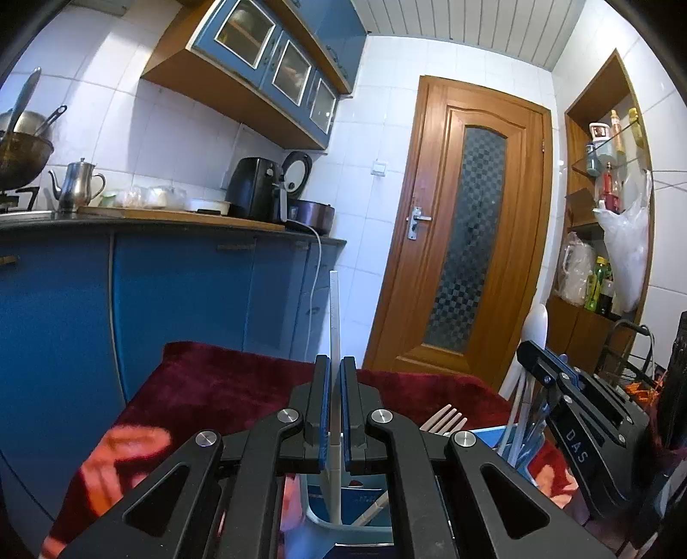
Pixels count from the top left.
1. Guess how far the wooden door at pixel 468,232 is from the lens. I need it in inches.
50.0
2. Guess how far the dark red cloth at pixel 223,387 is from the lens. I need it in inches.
12.2
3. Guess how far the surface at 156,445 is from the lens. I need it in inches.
7.1
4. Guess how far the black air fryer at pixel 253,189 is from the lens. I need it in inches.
39.1
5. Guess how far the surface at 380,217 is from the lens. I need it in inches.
56.4
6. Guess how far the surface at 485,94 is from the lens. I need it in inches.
42.3
